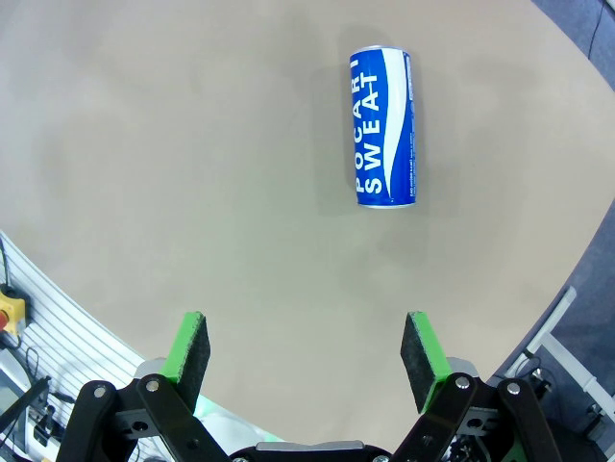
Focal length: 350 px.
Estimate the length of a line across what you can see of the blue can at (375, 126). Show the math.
Physical span ≈ 4.8 cm
Edge pixels: (354, 128), (413, 125)
Span in pixels = √((413 - 354)² + (128 - 125)²) = 59 px
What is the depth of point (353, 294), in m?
0.343
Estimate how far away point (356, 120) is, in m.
0.271
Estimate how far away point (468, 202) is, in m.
0.316
